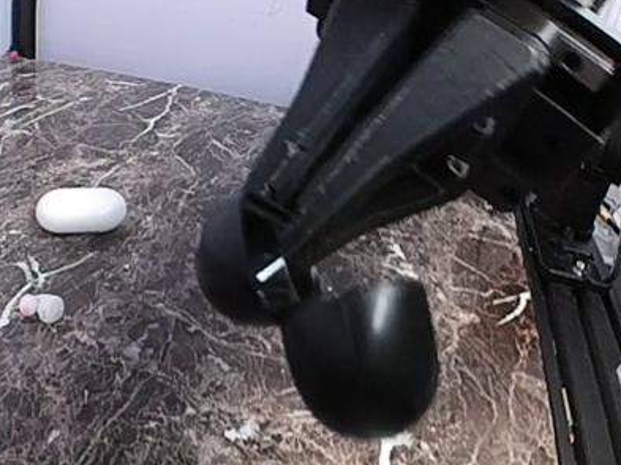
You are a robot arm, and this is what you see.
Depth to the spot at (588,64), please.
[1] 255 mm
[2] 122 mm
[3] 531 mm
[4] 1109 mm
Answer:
[2]
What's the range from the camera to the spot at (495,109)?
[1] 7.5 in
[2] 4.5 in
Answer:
[2]
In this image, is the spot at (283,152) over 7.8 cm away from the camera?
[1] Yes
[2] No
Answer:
[1]
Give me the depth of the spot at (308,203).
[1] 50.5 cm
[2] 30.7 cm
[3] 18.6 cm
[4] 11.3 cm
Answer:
[4]
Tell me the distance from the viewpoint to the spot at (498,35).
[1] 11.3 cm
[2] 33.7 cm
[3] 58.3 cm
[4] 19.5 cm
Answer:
[1]
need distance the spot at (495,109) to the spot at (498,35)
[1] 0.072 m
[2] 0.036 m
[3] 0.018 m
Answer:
[3]
